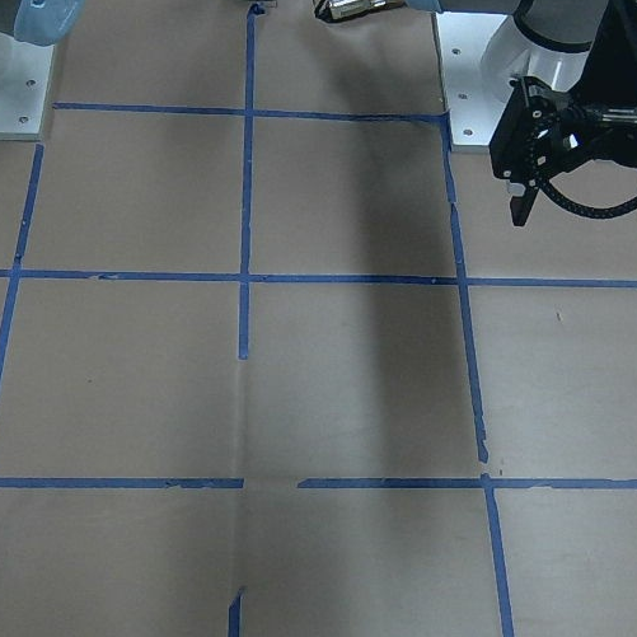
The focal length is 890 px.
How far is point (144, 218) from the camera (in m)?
1.002
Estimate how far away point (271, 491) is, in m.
0.845
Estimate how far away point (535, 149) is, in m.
0.560
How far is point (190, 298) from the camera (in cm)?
95.1
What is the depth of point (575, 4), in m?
0.972
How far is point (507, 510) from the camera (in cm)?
85.2
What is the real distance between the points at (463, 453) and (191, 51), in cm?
63.4
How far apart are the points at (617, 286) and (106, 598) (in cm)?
63.1
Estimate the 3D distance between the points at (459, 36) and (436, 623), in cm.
75.1
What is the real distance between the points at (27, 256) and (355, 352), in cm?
37.6
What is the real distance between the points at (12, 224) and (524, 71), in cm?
63.0
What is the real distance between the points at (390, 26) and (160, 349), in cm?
55.7
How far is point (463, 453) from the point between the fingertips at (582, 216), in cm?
33.9
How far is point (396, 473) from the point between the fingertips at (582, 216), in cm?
35.3
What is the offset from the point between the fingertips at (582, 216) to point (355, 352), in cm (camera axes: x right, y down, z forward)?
-13.8, 9.3, 32.9
